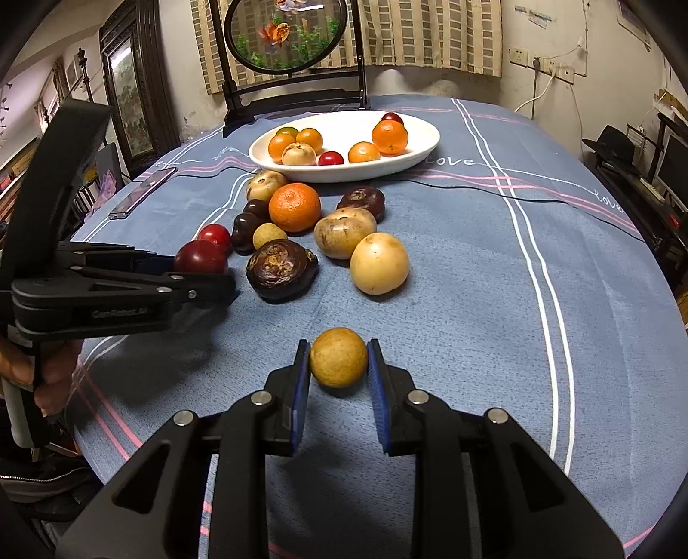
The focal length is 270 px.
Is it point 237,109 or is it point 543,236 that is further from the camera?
point 237,109

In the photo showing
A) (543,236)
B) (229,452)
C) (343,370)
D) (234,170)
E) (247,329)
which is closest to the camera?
(229,452)

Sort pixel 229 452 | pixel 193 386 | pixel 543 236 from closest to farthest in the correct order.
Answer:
pixel 229 452 < pixel 193 386 < pixel 543 236

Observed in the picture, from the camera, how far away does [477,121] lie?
0.39 meters

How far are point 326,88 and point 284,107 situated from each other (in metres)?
0.68

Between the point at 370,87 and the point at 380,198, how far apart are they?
110.3 cm

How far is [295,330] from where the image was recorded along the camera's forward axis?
15.4 cm

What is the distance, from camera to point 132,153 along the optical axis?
129.0cm

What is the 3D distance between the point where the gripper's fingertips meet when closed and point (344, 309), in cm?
3.7

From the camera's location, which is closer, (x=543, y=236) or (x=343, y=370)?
(x=343, y=370)

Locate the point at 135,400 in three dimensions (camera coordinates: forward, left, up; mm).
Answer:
(122, 136, -80)

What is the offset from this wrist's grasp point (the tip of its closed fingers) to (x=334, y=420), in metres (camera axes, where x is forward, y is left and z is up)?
(-0.015, 0.004, -0.031)

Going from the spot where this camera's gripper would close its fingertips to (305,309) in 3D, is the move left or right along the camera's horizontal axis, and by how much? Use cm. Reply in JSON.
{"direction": "left", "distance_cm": 2.3}

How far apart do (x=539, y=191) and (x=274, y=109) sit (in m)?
0.60

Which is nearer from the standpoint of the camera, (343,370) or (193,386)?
(343,370)

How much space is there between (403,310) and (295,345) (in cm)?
6.7

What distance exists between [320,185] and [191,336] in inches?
7.75

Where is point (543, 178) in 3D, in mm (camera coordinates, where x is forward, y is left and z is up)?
(238, -253, 128)

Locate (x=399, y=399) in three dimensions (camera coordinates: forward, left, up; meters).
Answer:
(0.077, -0.019, -0.038)

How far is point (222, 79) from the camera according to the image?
3.289 ft

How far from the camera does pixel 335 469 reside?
3.80 inches

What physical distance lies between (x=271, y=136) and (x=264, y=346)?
13.38 inches

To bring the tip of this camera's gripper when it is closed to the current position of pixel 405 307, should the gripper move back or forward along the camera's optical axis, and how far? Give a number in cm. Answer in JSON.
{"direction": "forward", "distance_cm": 2.8}

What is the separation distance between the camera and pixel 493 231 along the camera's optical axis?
0.629 ft

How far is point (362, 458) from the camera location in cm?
10.0

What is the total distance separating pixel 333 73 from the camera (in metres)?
0.46

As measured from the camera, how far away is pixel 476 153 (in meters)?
0.29
